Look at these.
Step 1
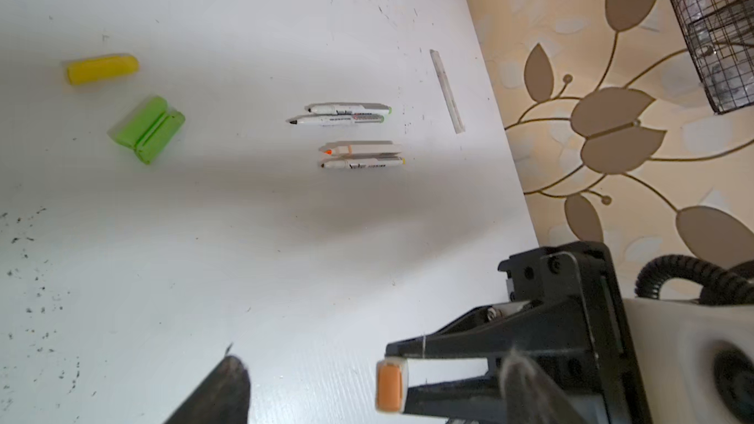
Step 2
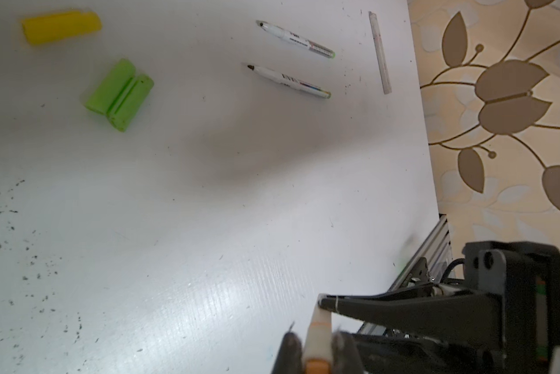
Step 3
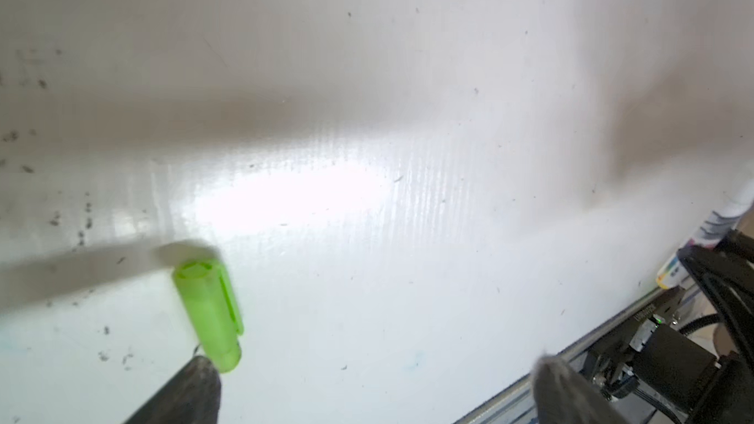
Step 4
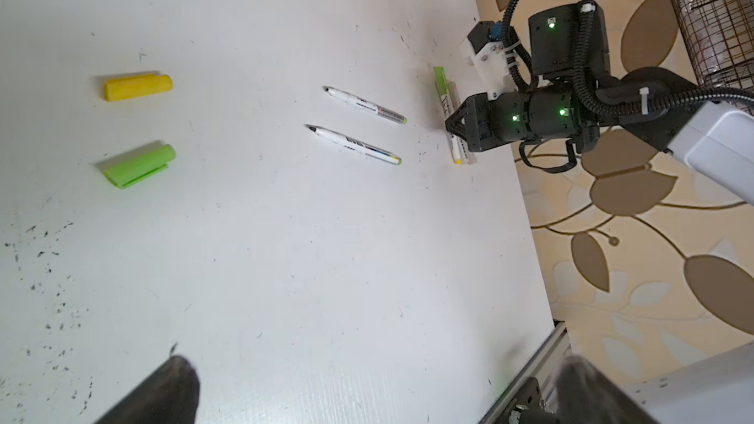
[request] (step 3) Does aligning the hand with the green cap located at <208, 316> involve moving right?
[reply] no
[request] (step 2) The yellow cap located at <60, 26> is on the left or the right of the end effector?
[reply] left
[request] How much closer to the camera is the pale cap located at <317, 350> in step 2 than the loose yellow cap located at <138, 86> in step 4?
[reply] 6.5 in
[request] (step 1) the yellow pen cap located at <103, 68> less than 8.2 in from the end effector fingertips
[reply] no
